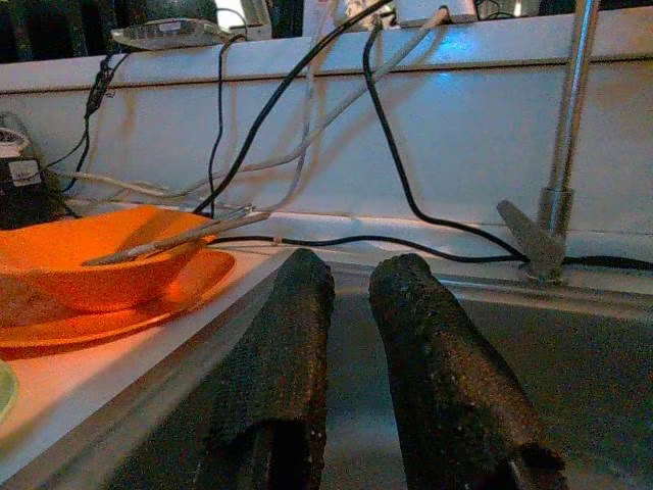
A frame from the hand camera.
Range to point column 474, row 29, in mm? I'd say 373 millimetres.
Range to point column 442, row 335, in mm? I'd say 68 millimetres.
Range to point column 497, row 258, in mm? I'd say 411 millimetres.
